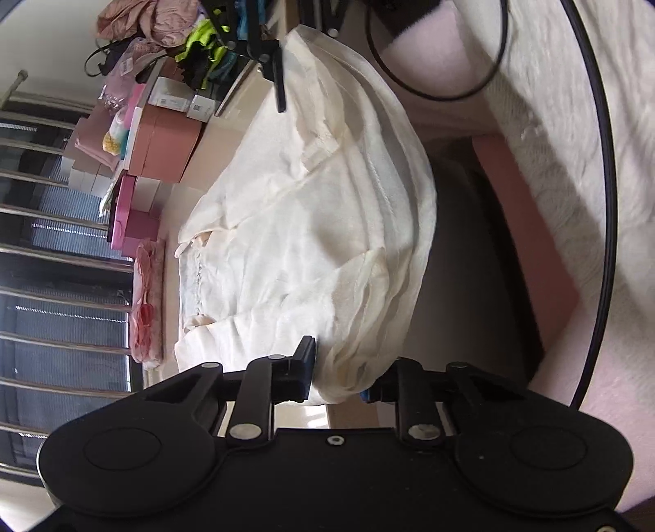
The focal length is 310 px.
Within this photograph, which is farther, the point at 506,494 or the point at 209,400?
the point at 209,400

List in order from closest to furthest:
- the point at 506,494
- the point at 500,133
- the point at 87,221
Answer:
the point at 506,494 < the point at 500,133 < the point at 87,221

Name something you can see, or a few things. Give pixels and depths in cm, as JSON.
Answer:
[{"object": "counter", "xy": [229, 135], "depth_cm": 37.0}]

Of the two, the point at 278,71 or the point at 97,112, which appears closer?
the point at 278,71

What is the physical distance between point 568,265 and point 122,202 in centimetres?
87.3

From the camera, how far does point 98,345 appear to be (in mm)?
673

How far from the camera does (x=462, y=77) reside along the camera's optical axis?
24.4 cm

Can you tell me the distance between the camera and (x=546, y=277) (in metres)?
0.231

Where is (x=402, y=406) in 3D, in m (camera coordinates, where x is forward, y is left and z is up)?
(0.068, -0.016, -0.034)

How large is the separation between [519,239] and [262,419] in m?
0.280

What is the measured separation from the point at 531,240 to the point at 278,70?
0.847ft

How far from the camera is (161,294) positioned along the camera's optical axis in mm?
580

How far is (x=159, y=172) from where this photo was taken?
0.566m

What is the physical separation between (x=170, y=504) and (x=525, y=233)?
30.7cm

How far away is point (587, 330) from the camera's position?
0.520 feet

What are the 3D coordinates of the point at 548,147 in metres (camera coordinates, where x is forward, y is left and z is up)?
(0.179, -0.164, 0.094)

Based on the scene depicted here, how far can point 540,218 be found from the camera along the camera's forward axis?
23.2 centimetres

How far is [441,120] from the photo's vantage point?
1.035 feet
